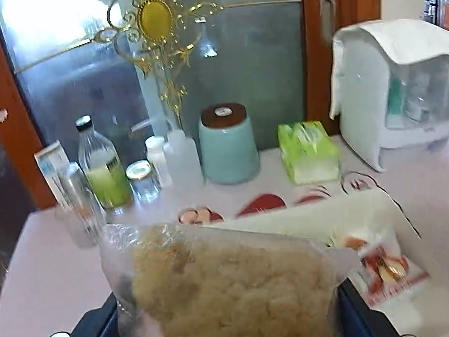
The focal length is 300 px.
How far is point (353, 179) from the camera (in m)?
0.556
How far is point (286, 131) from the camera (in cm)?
59.1
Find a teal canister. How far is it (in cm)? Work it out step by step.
Position in the image: (228, 150)
Edge pixels: (223, 103), (233, 183)
Size in the image = √((233 − 223)² + (183 − 103)²) = 81 px
True size ≈ 15.8 cm
Distance = focal length × true size / size in the image = 300 × 15.8 / 81 = 58.5 cm
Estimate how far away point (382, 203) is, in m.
0.401
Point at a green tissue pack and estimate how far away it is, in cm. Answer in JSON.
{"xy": [309, 153], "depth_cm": 52.6}
